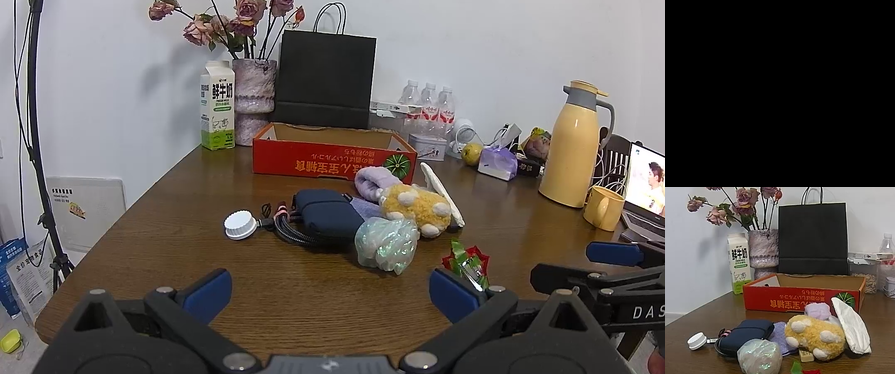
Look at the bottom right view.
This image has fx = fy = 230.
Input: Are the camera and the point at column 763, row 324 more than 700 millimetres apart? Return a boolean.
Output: False
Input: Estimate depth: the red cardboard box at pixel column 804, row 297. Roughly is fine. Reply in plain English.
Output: It's about 587 millimetres away.
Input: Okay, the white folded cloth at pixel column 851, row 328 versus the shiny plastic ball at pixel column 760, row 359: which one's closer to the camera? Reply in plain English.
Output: It looks like the shiny plastic ball is nearer.
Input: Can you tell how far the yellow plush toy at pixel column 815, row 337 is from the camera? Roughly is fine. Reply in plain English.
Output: 352 millimetres, roughly.
